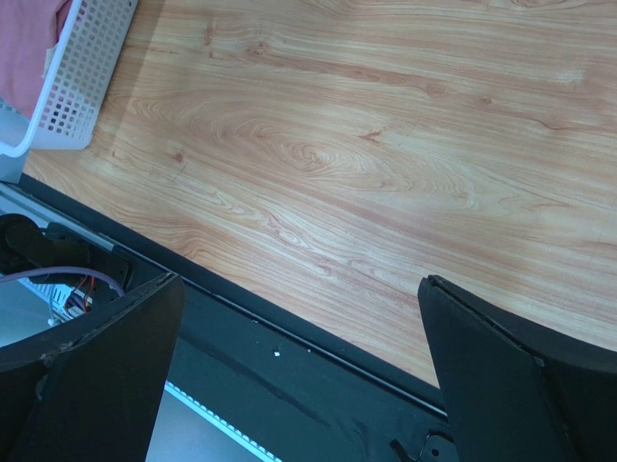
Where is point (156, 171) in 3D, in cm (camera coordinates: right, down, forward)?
(-20.7, -8.1, 55.8)

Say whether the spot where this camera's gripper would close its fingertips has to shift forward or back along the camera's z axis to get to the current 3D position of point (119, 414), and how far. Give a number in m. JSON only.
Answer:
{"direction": "back", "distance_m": 0.052}

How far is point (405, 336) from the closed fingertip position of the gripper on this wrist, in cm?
27.0

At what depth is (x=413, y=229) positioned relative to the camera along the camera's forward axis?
0.398 metres

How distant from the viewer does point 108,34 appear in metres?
0.580

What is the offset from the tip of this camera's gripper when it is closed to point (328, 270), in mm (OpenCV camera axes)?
(25, 24, 281)

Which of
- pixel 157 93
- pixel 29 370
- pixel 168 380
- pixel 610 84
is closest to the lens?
pixel 29 370

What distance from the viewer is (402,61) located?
1.382ft

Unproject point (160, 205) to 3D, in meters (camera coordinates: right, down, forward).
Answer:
(-0.198, -0.035, 0.549)

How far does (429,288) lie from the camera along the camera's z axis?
0.441 ft

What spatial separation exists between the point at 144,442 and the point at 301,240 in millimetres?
342

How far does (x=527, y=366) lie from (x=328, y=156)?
0.386 m

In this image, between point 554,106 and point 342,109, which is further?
point 342,109

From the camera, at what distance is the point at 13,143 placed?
0.576 metres

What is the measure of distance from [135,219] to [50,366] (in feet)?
1.752

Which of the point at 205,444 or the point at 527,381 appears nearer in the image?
the point at 527,381

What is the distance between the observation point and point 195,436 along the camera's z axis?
0.474 metres

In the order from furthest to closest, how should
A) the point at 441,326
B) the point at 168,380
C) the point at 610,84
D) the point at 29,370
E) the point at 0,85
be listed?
the point at 0,85
the point at 168,380
the point at 610,84
the point at 441,326
the point at 29,370

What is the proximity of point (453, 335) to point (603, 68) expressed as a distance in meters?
0.348

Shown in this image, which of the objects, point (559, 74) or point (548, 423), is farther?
point (559, 74)

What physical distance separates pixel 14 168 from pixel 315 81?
2.025 feet

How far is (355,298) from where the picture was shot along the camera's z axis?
0.415 m

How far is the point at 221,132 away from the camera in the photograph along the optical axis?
1.694 ft

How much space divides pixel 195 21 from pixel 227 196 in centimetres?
25.7

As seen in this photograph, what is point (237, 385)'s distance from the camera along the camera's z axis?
458 mm

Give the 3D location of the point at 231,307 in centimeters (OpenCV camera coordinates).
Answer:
(-8.9, 8.8, 48.0)

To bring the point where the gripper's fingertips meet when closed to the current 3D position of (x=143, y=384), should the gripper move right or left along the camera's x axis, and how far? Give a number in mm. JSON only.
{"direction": "left", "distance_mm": 41}
